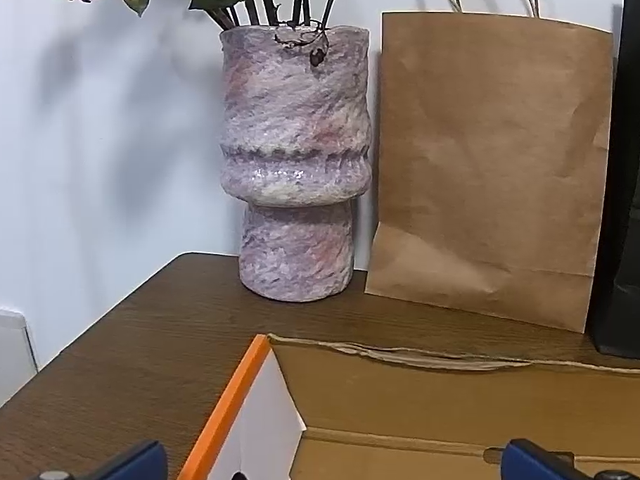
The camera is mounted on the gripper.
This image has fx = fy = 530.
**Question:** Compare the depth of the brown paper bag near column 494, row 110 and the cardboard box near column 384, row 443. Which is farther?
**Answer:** The brown paper bag.

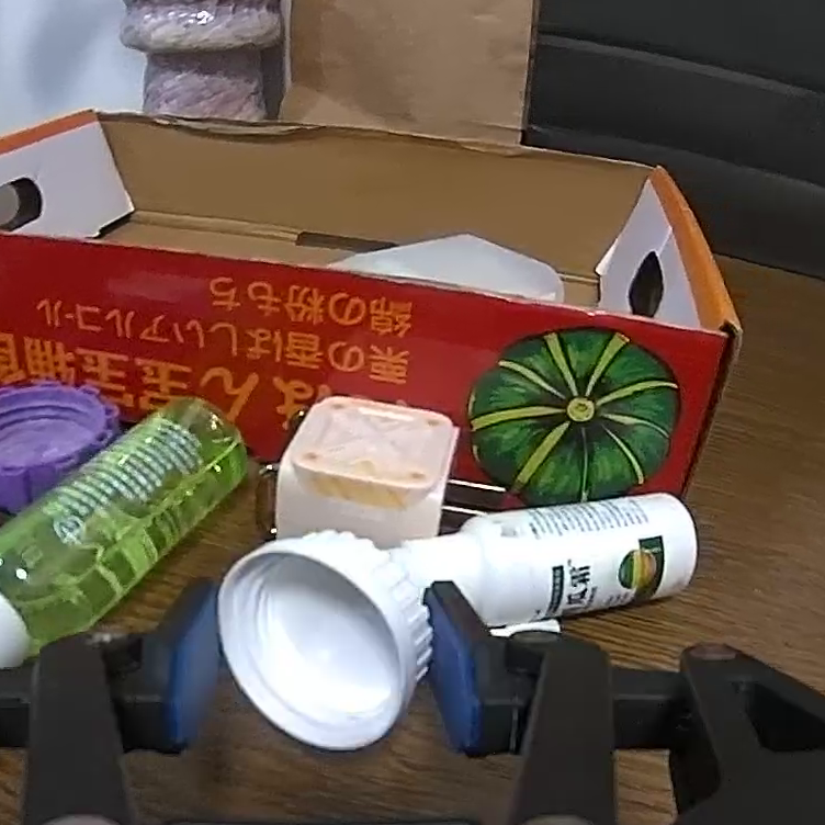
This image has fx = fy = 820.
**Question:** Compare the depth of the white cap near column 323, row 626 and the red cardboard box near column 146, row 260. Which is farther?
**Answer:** The red cardboard box.

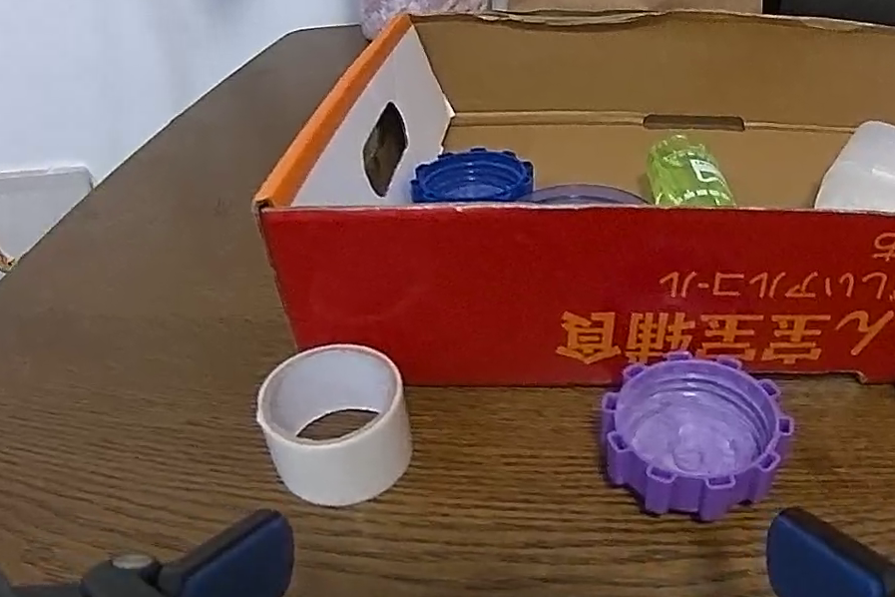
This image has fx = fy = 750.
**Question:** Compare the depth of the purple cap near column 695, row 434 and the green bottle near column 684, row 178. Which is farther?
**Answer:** The green bottle.

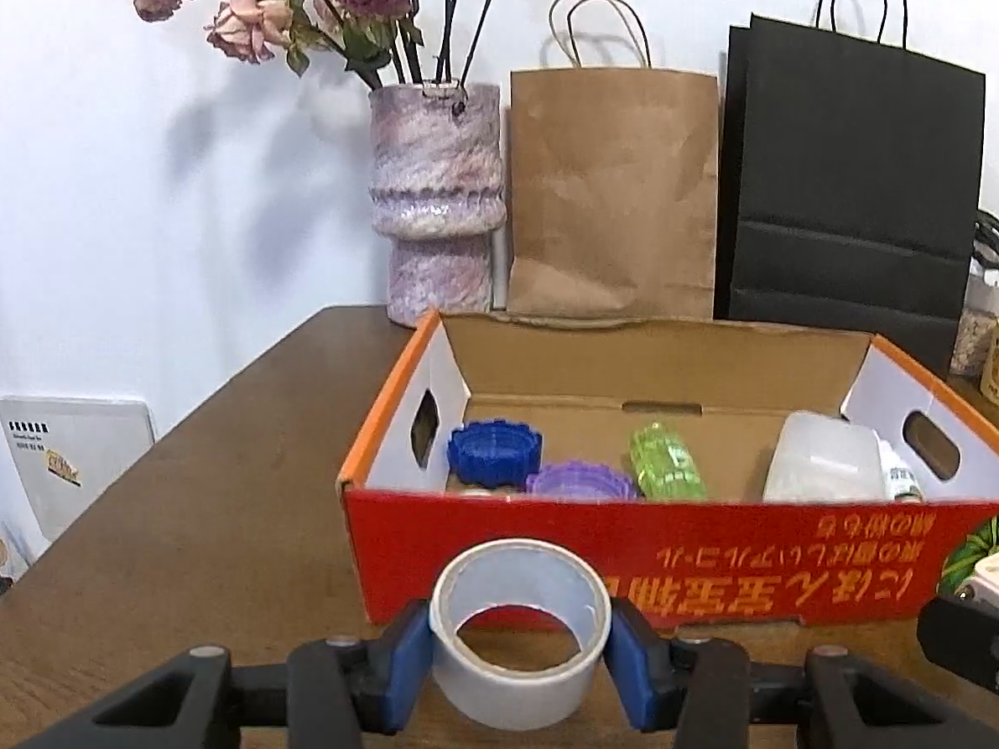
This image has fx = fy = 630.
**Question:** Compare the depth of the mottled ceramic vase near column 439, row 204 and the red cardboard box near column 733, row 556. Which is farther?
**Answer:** The mottled ceramic vase.

